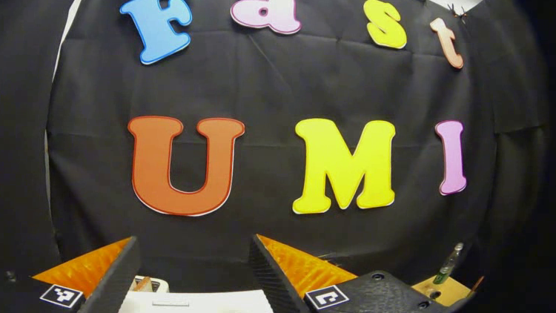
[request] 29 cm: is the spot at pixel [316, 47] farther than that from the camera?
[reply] Yes.
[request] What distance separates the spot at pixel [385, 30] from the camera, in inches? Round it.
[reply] 28 in.
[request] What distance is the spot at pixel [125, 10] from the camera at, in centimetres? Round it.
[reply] 53 cm.
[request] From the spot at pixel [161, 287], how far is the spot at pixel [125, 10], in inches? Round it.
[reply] 38 in.
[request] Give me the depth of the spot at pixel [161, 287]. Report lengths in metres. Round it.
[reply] 0.42 m.
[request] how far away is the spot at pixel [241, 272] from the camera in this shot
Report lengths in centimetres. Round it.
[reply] 61 cm.
